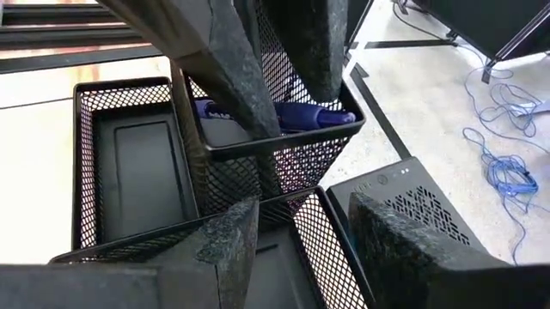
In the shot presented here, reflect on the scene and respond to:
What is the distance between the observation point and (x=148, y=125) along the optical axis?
35.8 centimetres

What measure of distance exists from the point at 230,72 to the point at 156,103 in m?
0.347

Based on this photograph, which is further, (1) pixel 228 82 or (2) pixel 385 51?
(2) pixel 385 51

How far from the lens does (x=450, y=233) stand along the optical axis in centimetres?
54.1

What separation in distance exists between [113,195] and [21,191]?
89mm

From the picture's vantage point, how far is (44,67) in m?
0.374

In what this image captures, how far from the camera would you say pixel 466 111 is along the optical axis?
167.9 centimetres

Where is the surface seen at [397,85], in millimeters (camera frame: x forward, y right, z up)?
(1682, 739, 431)

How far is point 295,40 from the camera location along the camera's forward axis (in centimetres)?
10.2

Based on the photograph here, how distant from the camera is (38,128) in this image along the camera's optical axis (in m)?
0.328

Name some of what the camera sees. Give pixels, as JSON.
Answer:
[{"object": "black mesh organizer", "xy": [129, 163]}, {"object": "perforated black case", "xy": [412, 215]}, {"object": "blue pen", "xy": [301, 116]}]

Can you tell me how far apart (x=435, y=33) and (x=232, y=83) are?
8.461 feet

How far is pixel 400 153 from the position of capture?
138.3cm

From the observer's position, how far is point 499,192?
1370mm

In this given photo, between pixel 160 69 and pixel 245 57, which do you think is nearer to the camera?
pixel 245 57

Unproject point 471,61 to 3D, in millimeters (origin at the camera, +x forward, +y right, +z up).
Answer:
(2010, 1429, 695)

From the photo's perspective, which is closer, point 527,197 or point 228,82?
point 228,82

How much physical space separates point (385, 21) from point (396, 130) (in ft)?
3.565
